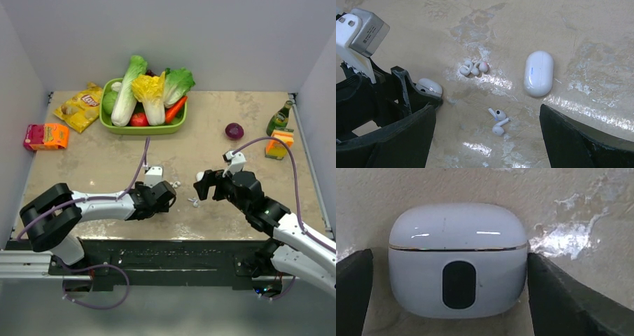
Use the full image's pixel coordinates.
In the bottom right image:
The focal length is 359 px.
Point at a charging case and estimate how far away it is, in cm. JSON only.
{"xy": [457, 245], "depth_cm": 12.9}
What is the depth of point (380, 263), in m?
0.152
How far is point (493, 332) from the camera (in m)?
0.159
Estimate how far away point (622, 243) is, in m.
0.157
